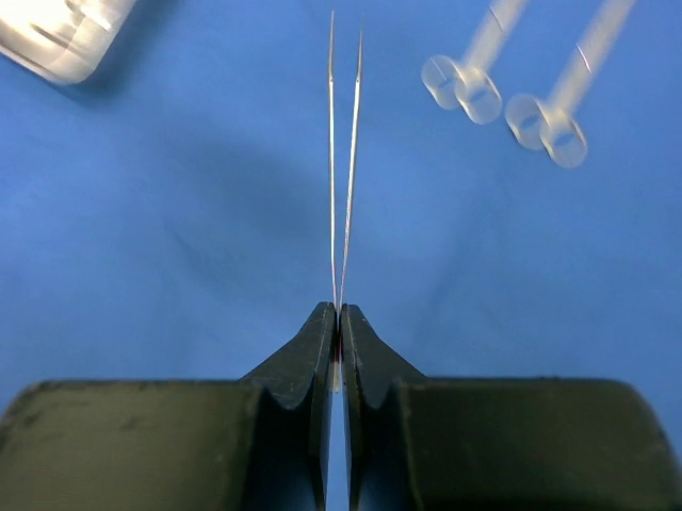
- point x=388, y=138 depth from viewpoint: 308 millimeters
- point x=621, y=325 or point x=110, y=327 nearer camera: point x=621, y=325
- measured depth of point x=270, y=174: 320 millimeters
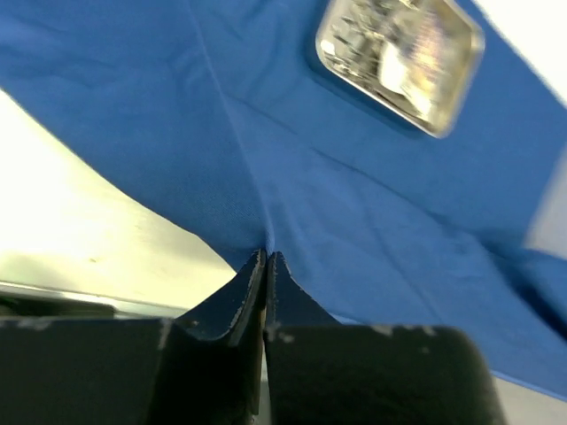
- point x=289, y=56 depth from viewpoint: 397 millimeters
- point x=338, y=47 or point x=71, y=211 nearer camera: point x=71, y=211
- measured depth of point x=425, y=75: 472 millimeters
